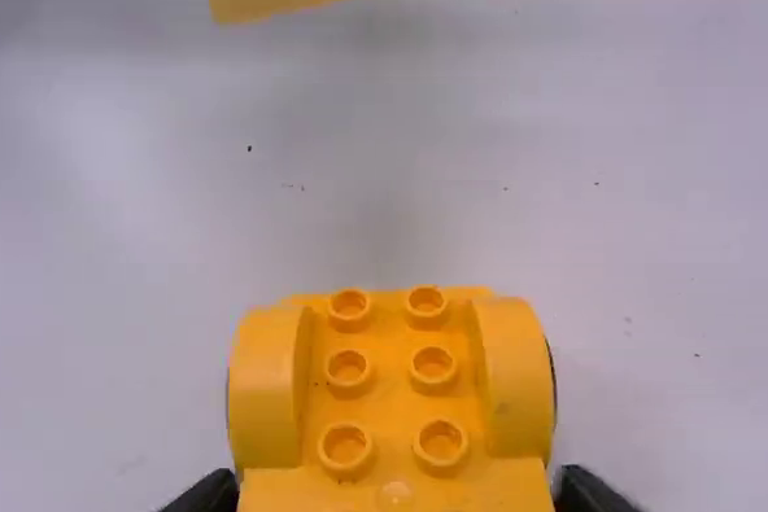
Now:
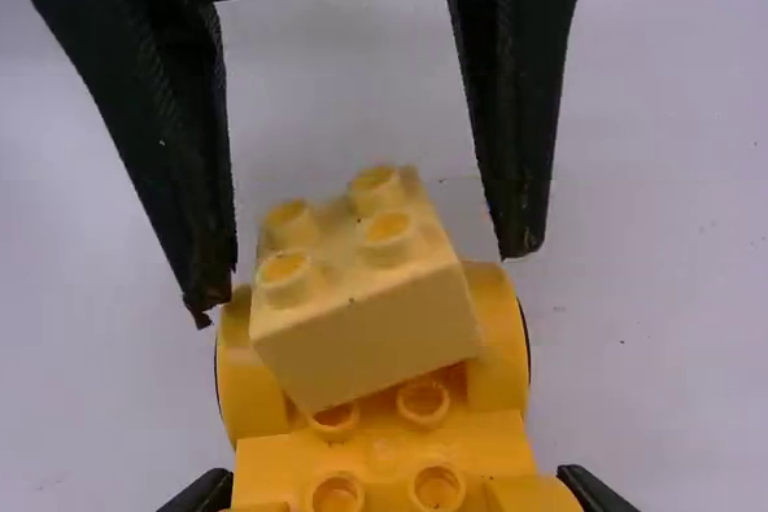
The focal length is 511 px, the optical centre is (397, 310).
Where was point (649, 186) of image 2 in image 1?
[713, 208]
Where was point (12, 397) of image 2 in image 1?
[92, 378]
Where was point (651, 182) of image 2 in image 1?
[715, 204]
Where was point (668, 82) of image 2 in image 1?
[728, 108]
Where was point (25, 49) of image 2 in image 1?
[97, 51]
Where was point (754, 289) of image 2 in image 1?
out of view
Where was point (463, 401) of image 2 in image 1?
moved
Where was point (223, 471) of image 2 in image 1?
on the gripper
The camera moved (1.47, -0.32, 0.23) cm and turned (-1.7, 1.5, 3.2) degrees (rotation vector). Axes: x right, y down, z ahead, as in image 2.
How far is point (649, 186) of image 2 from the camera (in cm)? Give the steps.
In image 1: (713, 208)
Lens distortion: small
Corrected for the turn = (713, 208) rotated by (1.7, -1.5, -3.2) degrees = (690, 177)
Parallax in x = 690 - 649 = 41 px
Pixels from centre = 690 - 397 = 293 px
Depth = (focal length * move right - pixels from centre * move ahead) / parallax = (511 * 1.47 - 293 * 0.23) / 41 = (751.17 - 67.39) / 41 = 683.78 / 41 = 16.7 cm
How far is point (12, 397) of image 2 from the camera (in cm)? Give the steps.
In image 1: (92, 378)
Lens distortion: small
Corrected for the turn = (92, 378) rotated by (1.7, -1.5, -3.2) degrees = (79, 381)
Parallax in x = 79 - 12 = 67 px
Pixels from centre = 79 - 397 = -318 px
Depth = (focal length * move right - pixels from centre * move ahead) / parallax = (511 * 1.47 - (-318) * 0.23) / 67 = (751.17 - (-73.14)) / 67 = 824.31 / 67 = 12.3 cm
